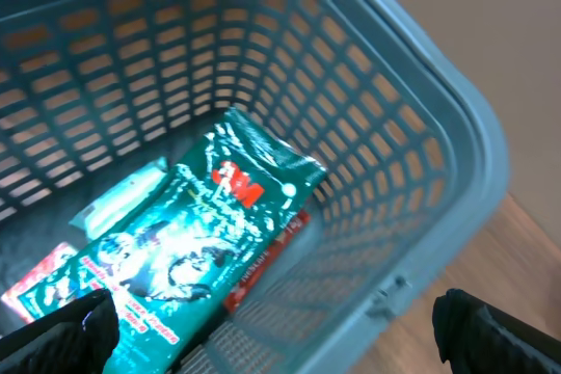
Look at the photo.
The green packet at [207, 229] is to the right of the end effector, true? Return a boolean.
False
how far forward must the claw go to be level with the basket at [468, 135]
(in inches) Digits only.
6.9
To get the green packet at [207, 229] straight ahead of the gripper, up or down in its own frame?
down
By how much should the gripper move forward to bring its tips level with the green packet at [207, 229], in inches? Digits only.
8.8
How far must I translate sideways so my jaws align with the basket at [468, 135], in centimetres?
14.3 to the right
